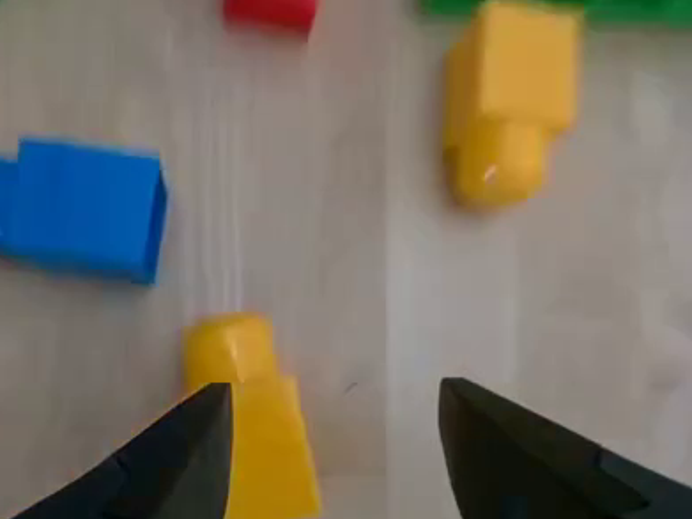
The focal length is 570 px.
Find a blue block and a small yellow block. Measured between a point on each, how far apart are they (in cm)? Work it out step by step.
Blue block: at (62, 208), depth ~ 14.7 cm
Small yellow block: at (514, 55), depth ~ 17.1 cm
Difference in the image plane ~ 13.6 cm
Depth difference = 17.1 - 14.7 = 2.4 cm
Distance = sqrt(difference in the image plane**2 + depth difference**2) = sqrt(13.6**2 + 2.4**2) = 13.8 cm
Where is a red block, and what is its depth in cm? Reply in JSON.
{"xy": [278, 13], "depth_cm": 18.7}
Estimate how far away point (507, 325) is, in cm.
19.0
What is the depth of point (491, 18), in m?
0.172
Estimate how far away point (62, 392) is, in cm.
17.1
